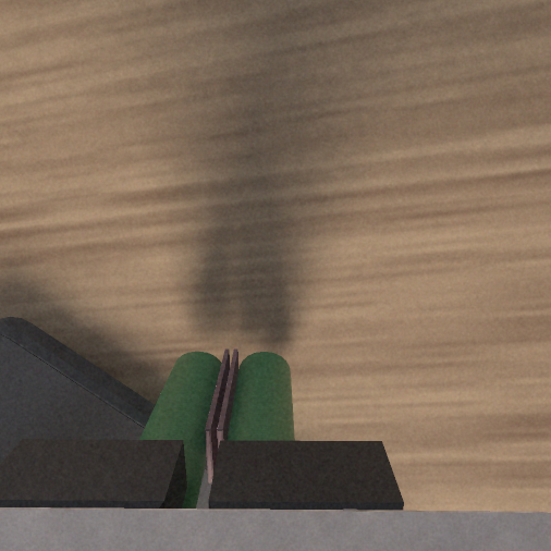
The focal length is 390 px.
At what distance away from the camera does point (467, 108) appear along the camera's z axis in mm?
79

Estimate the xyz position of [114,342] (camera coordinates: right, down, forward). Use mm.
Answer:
(-41, 17, 99)

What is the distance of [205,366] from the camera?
0.272 feet

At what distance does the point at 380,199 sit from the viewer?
8.4 cm

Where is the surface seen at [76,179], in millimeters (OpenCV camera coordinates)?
(-46, -23, 92)

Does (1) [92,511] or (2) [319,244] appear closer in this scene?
(1) [92,511]

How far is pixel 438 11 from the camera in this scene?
0.250 ft

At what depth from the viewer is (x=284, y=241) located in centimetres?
8.9

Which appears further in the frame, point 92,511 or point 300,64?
point 300,64

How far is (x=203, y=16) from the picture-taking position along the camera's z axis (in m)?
0.082

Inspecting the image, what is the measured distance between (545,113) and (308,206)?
49 mm

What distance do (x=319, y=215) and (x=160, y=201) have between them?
36 mm

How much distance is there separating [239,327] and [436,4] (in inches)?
3.04

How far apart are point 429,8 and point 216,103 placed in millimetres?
45

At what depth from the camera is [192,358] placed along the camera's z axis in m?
0.085

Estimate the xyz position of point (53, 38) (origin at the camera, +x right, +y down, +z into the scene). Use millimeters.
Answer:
(-49, -52, 87)

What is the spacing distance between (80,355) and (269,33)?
0.087 m

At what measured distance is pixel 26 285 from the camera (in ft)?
0.326

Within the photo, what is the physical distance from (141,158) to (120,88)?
0.050 feet

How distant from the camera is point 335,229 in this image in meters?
0.087
